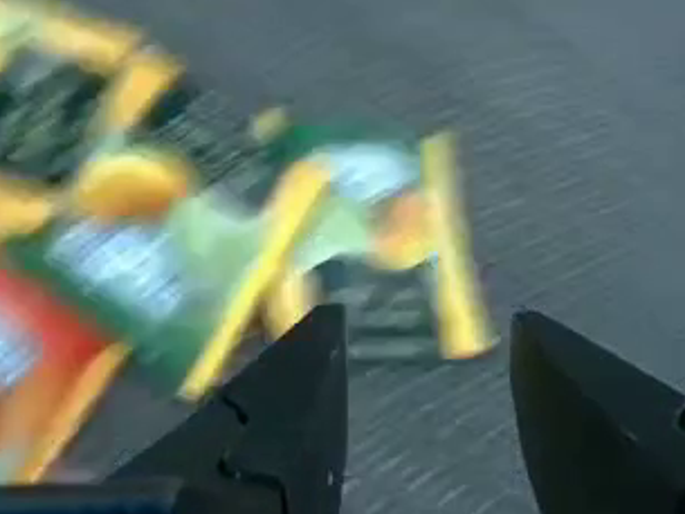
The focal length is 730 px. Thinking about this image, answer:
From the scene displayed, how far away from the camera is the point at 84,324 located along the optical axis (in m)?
0.175

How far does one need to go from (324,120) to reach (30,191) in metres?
0.092

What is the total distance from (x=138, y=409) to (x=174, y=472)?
120mm

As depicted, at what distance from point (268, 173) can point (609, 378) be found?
0.146 metres

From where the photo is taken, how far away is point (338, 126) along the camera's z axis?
232mm

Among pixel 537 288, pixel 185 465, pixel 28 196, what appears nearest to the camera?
pixel 185 465

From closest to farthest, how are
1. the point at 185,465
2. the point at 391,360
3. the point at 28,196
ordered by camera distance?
the point at 185,465, the point at 28,196, the point at 391,360

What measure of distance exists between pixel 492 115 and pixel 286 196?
100 mm

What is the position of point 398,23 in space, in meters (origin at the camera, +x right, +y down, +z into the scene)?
(0.021, -0.087, 0.265)

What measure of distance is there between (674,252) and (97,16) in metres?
0.229

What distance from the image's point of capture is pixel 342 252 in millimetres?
212

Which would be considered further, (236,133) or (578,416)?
(236,133)

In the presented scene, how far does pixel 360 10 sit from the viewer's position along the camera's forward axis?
0.848 feet

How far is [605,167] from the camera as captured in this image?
0.940 ft

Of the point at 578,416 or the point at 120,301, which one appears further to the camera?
the point at 120,301

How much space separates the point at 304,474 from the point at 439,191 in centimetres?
17.6

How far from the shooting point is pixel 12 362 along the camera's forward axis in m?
0.165

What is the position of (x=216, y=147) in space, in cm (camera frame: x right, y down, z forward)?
(-3.6, -3.2, 20.9)

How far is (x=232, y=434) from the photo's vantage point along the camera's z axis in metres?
0.069

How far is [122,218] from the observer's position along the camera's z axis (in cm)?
18.6

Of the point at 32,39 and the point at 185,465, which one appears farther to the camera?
the point at 32,39

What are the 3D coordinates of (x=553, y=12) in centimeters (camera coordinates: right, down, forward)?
(9.3, -10.8, 31.2)

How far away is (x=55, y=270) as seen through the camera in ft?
0.576
